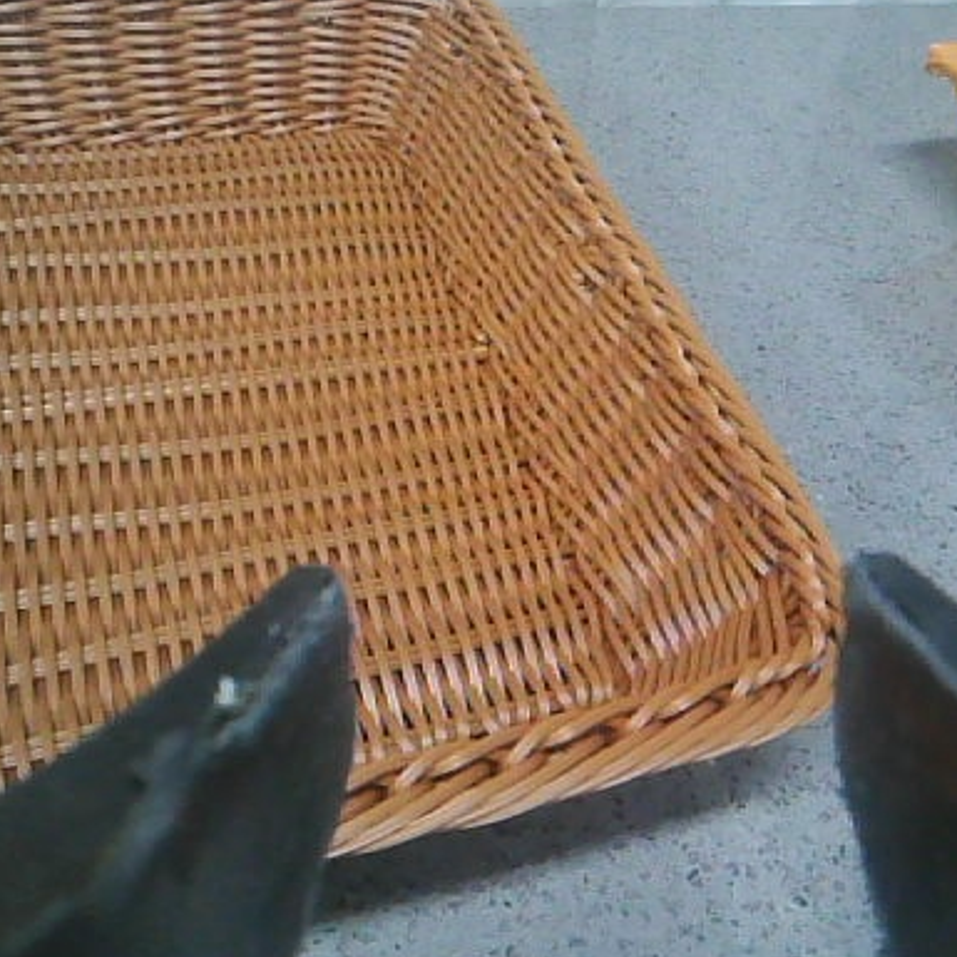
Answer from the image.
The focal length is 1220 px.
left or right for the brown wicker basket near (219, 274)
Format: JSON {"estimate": "left"}
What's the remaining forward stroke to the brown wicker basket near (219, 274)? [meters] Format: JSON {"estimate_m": 0.280}
